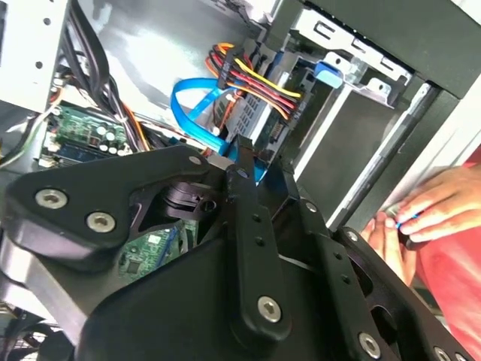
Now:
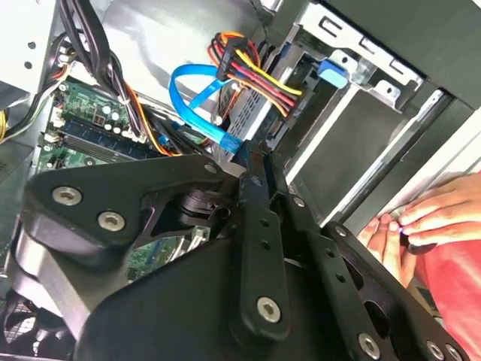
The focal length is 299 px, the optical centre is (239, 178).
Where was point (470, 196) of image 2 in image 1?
[457, 187]
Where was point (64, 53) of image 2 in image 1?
[58, 77]
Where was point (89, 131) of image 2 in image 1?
[84, 153]
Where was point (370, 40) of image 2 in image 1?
[361, 41]
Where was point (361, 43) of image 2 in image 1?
[353, 43]
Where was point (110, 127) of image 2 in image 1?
[105, 148]
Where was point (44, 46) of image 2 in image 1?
[51, 65]
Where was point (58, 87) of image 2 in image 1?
[51, 112]
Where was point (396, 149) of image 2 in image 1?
[391, 143]
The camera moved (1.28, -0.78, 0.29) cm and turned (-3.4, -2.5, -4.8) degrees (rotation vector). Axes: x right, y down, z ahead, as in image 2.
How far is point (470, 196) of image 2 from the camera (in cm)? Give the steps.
Same point in image 1: (457, 187)
Lens distortion: small
Without the rotation = (457, 187) rotated by (3.4, 2.5, 4.8) degrees = (476, 189)
Parallax in y = 189 - 196 = -7 px, too small to triangulate
Depth: about 39.3 cm
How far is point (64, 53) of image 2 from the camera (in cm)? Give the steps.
Same point in image 1: (58, 77)
Lens distortion: small
Without the rotation = (58, 77) rotated by (3.4, 2.5, 4.8) degrees = (81, 45)
Parallax in x = 81 - 64 = 17 px
Pixels from centre = 81 - 239 = -158 px
Depth = (focal length * move right - pixels from centre * move ahead) / parallax = (299 * 1.28 - (-158) * 0.29) / 17 = (382.72 - (-45.82)) / 17 = 428.54 / 17 = 25.2 cm
